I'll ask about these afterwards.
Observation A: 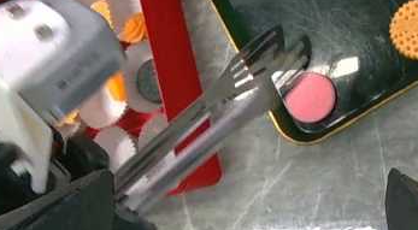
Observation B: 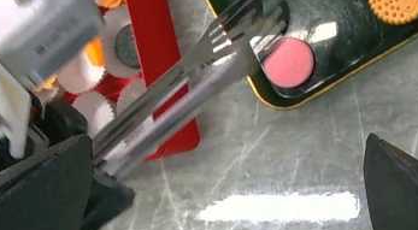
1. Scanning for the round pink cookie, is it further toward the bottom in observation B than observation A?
no
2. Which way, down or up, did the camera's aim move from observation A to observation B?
down
